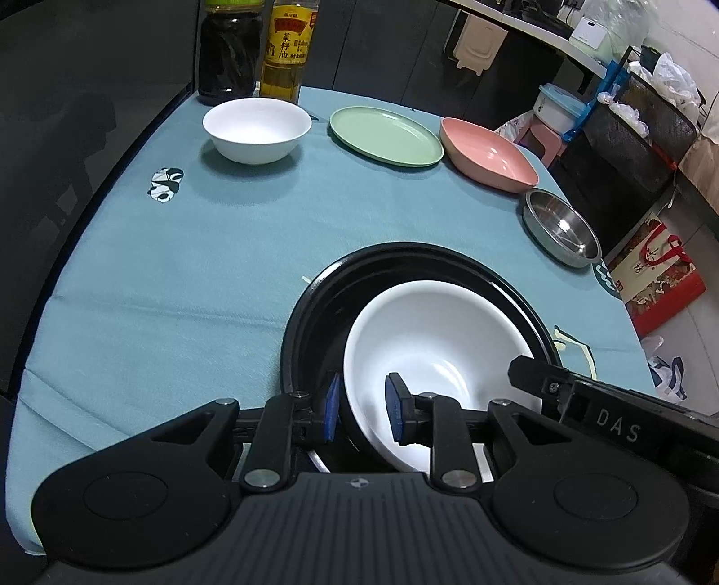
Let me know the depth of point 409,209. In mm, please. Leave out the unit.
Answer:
315
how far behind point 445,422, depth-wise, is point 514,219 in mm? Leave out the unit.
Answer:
276
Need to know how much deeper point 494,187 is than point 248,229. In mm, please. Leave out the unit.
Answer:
135
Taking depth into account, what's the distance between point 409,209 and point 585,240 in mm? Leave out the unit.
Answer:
260
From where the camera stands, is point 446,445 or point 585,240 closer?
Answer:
point 446,445
